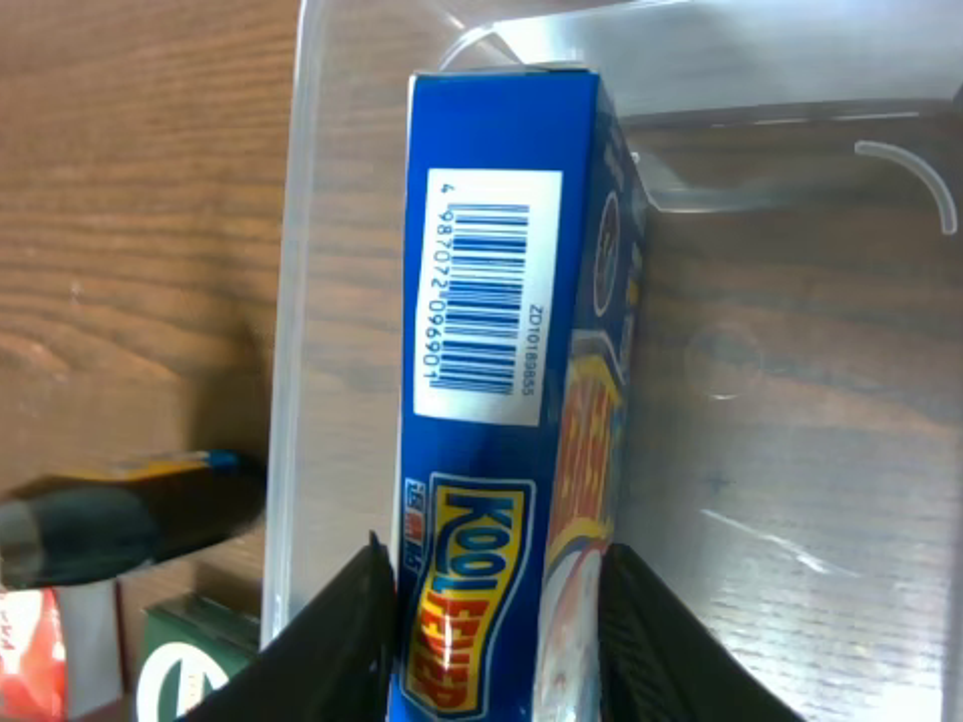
> Before approaching the blue box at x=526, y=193, how far must I move horizontally and vertically to be lined up? Reply in plain English.
Aiming the tool tip at the blue box without moving forward requires 0.2 in to the right and 2.2 in up.
> Going 1 in along the direction the fingers point: short of the container at x=883, y=512 still?
yes
> Is the container at x=883, y=512 left or right of the robot hand? Reply in plain English.
Relative to my fingers, the container at x=883, y=512 is on my right.
